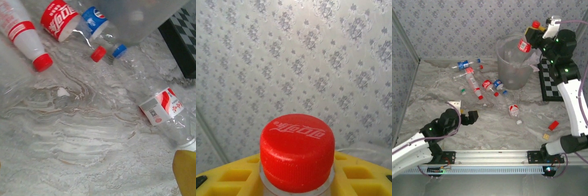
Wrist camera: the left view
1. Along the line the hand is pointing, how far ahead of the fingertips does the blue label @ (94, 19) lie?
around 30.6 centimeters
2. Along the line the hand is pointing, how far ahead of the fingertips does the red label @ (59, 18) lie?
around 25.9 centimeters
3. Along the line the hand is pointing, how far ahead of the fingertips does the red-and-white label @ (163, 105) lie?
around 20.5 centimeters
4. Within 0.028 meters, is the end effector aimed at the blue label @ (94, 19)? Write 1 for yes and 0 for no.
0
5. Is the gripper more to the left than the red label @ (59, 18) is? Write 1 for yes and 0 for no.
0
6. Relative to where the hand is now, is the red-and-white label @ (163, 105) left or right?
right
